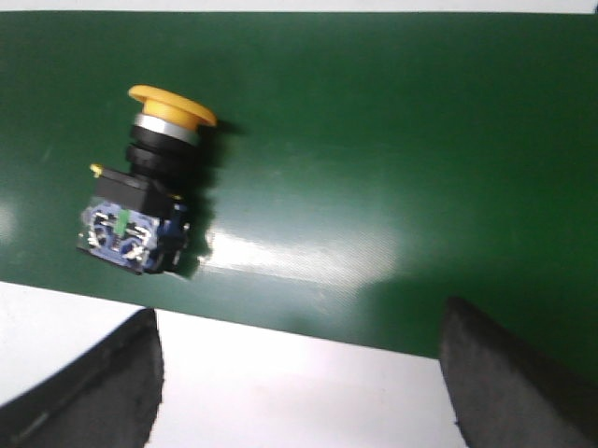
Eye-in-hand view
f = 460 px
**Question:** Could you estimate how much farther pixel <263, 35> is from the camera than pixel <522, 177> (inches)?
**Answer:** roughly 1.5in

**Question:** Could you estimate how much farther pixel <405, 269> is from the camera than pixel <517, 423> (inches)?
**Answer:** roughly 4.7in

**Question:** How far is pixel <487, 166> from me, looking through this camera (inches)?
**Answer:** roughly 7.9in

